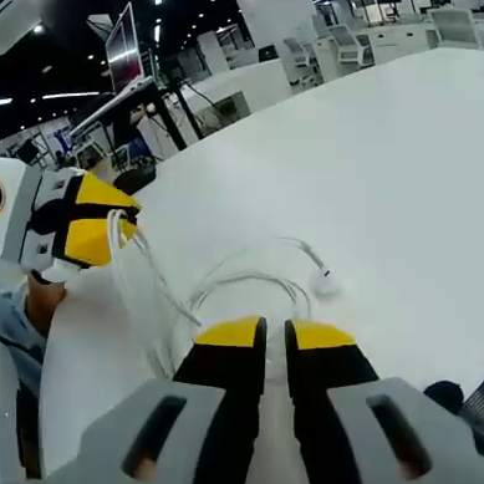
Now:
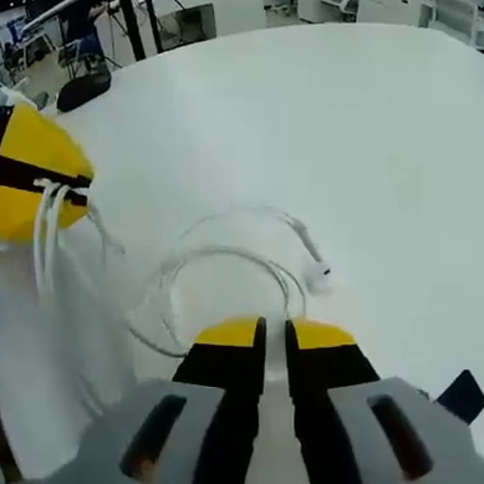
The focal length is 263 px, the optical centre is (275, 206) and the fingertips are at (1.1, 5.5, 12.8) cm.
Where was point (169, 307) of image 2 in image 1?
[195, 328]
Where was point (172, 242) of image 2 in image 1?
[202, 277]
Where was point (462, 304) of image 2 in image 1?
out of view
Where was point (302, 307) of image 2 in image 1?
[308, 312]
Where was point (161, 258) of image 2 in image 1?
[191, 290]
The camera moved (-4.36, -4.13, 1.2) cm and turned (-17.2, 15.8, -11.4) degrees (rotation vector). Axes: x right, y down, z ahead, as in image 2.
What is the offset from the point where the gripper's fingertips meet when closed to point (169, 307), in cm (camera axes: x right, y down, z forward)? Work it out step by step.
Same point in image 1: (195, 328)
Lens distortion: large, but it has little effect on this depth
Corrected for the turn = (195, 328) rotated by (17.2, -15.8, 11.4) degrees = (100, 226)
Disparity in y = 226 − 307 = -81 px
Pixels from centre = 226 − 206 = 20 px
Depth = (focal length × move down − pixels from centre × move ahead) ÷ disparity = (263 × (-4.13) − 20 × 1.2) ÷ (-81) = (-1086.19 − 24) ÷ (-81) = -1110.19 ÷ (-81) = 13.7 cm
Right of the camera ≈ -6.2 cm
Down from the camera ≈ 6.0 cm
From the fingertips = (right, down, depth) − fingertips = (-6.2, 6.0, 13.7) − (1.1, 5.5, 12.8) = (-7.3, 0.5, 0.9) cm
Between the fingers? no
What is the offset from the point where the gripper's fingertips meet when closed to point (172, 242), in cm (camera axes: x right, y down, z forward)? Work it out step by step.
Same point in image 1: (202, 277)
Lens distortion: small
Corrected for the turn = (202, 277) rotated by (17.2, -15.8, 11.4) degrees = (112, 175)
Disparity in y = 175 − 242 = -67 px
Pixels from centre = 175 − 206 = -31 px
Depth = (focal length × move down − pixels from centre × move ahead) ÷ disparity = (263 × (-4.13) − (-31) × 1.2) ÷ (-67) = (-1086.19 − (-37.2)) ÷ (-67) = -1048.99 ÷ (-67) = 15.7 cm
Right of the camera ≈ -6.5 cm
Down from the camera ≈ 2.3 cm
From the fingertips = (right, down, depth) − fingertips = (-6.5, 2.3, 15.7) − (1.1, 5.5, 12.8) = (-7.6, -3.2, 2.9) cm
Between the fingers? no
